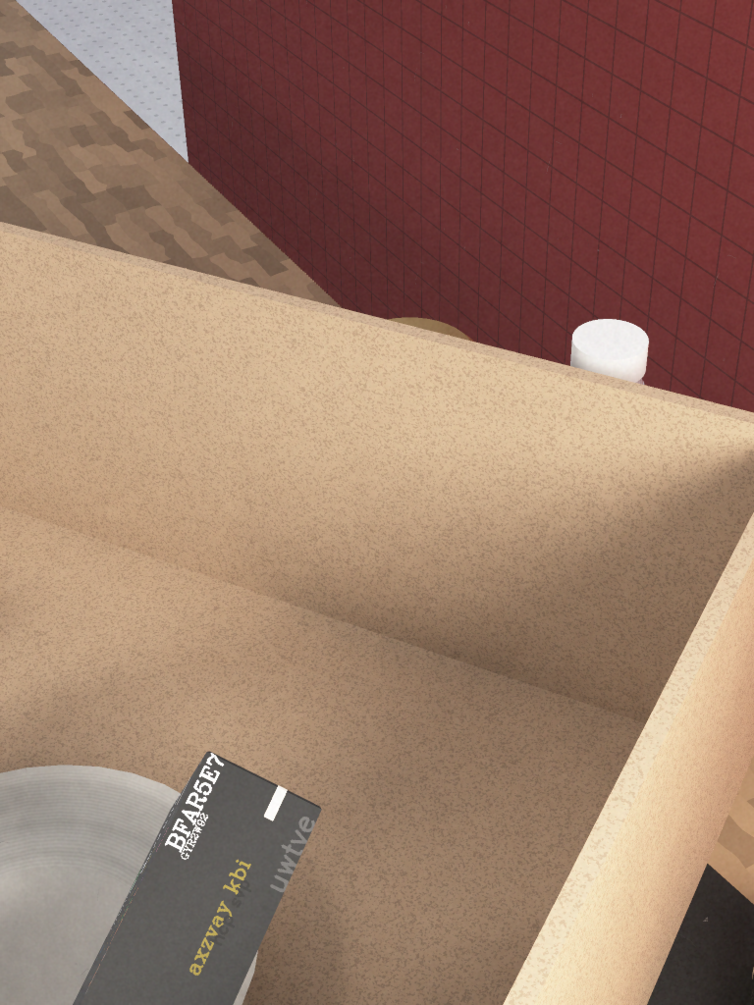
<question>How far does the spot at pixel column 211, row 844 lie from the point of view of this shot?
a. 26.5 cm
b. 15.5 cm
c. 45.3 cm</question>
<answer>c. 45.3 cm</answer>
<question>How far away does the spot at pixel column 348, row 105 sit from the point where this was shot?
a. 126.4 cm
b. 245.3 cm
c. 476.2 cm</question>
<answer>a. 126.4 cm</answer>
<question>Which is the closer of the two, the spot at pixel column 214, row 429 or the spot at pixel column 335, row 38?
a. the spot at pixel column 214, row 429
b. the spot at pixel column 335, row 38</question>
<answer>a. the spot at pixel column 214, row 429</answer>
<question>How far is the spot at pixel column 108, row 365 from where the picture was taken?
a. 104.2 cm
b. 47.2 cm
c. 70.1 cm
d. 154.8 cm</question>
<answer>c. 70.1 cm</answer>
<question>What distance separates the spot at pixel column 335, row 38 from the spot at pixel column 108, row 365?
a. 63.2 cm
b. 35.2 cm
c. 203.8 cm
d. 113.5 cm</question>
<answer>a. 63.2 cm</answer>
